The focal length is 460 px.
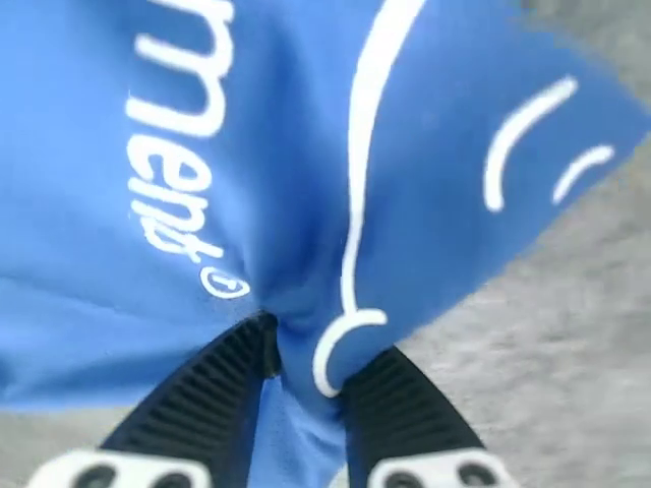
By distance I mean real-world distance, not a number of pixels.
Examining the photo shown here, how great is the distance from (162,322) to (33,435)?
0.300ft

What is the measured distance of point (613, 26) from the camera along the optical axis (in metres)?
0.087

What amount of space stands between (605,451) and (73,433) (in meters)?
0.199

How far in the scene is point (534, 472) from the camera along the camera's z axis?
0.184 metres

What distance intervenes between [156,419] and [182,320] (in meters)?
0.057

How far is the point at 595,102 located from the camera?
91mm

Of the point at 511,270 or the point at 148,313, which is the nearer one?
the point at 511,270

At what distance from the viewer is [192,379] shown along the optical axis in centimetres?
9.8

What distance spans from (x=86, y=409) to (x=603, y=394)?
0.176 metres

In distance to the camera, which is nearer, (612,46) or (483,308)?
(612,46)

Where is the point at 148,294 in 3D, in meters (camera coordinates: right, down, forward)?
(-0.056, 0.015, 0.137)

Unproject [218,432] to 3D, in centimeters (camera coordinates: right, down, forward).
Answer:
(-2.2, 3.5, 8.6)

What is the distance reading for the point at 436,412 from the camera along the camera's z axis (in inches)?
3.59

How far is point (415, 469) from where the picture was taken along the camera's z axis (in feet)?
0.249

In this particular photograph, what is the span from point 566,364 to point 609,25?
0.330ft

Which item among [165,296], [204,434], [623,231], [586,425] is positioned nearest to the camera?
[204,434]

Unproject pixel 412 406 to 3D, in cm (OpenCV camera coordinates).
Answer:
(1.6, 3.3, 9.3)

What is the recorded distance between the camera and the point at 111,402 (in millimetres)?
157

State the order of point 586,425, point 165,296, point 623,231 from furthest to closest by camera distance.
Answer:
point 586,425
point 165,296
point 623,231

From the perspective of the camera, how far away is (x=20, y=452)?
0.190m

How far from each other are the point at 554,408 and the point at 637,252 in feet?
0.222

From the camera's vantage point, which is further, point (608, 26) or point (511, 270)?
point (511, 270)

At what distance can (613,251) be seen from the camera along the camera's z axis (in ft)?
0.389
